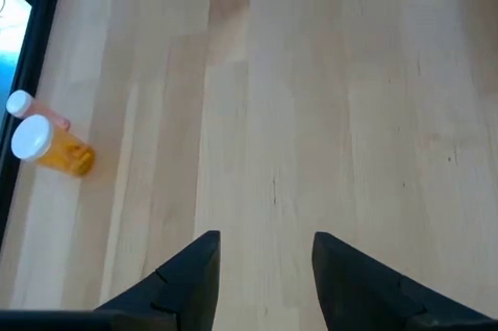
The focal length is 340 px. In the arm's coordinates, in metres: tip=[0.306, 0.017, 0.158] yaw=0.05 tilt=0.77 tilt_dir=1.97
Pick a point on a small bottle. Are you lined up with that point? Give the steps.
Small bottle: pixel (22, 105)
Where the gripper would land if lowered straight down: (319, 289)
Offset right in the image ≈ -0.273 m
Offset up in the image ≈ 0.182 m
Image right, in the arm's axes = (cos(yaw), sin(yaw)) = (cos(0.05), sin(0.05)) = (0.999, 0.050)
Image up, in the arm's axes = (-sin(yaw), cos(yaw)) = (-0.050, 0.999)
Move = offset right × image right + offset up × image up = -0.273 × (0.999, 0.050) + 0.182 × (-0.050, 0.999) = (-0.282, 0.168) m
Target = tip + move = (0.306, 0.017) + (-0.282, 0.168) = (0.024, 0.185) m
Length of the move = √((-0.282)² + 0.168²) = 0.328 m
Lined up (within 0.02 m)? 0.328 ≥ 0.02, so no
